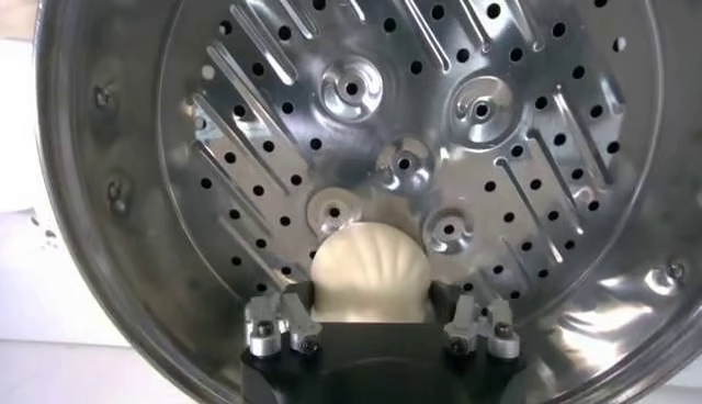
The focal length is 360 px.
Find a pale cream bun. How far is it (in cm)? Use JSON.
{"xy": [369, 272], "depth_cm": 21.9}
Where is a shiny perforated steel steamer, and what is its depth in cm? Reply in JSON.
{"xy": [527, 176], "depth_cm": 20.9}
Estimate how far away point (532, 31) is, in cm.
18.1
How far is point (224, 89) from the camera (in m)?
0.193
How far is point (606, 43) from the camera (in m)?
0.182
